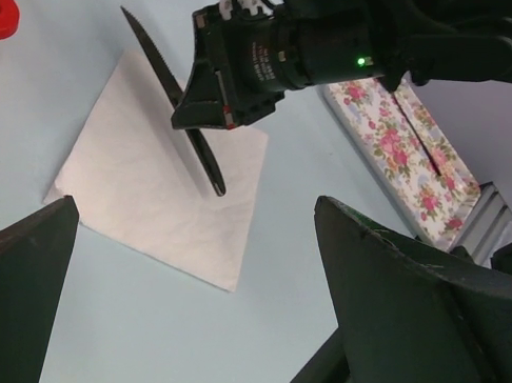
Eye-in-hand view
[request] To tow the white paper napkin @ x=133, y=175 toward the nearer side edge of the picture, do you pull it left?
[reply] yes
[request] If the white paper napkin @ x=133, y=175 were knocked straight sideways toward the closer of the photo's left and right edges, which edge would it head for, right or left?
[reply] left
